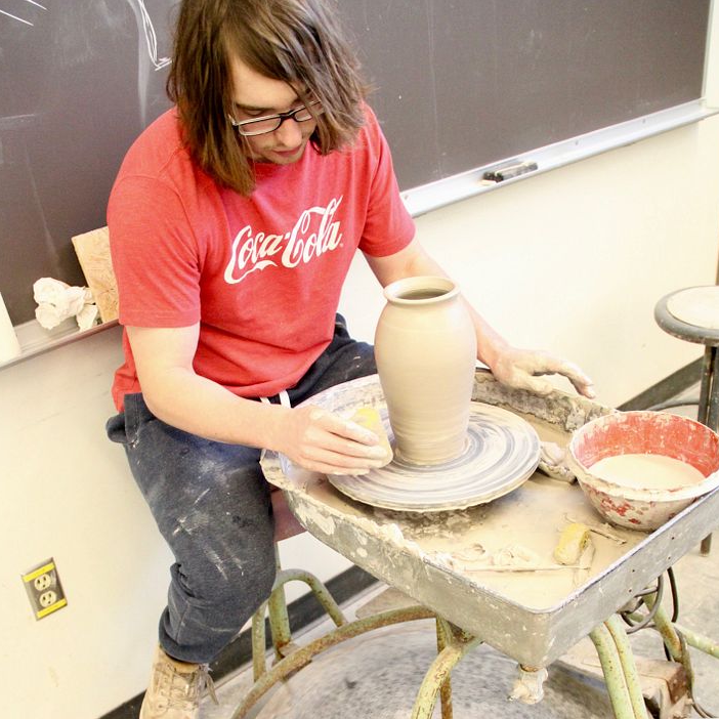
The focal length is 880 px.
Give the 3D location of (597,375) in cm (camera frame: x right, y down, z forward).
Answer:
(71, 5, 261)

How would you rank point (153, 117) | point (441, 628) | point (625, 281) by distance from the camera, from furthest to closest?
point (625, 281)
point (153, 117)
point (441, 628)

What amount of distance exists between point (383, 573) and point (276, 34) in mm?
666

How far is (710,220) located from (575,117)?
88 centimetres

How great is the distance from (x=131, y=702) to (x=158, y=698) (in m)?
0.50

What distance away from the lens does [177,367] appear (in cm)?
125

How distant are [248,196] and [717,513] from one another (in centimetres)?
76

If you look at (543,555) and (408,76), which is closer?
(543,555)

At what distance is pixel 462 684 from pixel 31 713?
33.1 inches

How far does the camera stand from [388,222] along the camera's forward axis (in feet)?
5.04

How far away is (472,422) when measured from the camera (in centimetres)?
129

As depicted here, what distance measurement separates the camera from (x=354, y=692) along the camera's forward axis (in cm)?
142

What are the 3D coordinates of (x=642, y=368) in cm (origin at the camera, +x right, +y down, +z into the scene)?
(89, 3, 275)

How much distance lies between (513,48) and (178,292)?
111 cm

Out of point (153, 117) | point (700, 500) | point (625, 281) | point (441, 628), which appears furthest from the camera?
point (625, 281)

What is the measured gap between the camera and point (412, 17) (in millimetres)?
1750

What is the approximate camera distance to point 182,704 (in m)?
1.39

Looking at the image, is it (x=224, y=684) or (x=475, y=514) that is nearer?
(x=475, y=514)

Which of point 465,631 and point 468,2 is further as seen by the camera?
point 468,2

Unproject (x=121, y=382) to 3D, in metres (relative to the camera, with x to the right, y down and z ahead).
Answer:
(-0.39, 0.04, 1.45)

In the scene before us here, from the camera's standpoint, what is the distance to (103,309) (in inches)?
57.1

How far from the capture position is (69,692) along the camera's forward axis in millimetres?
1723

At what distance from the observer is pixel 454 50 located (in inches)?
72.7
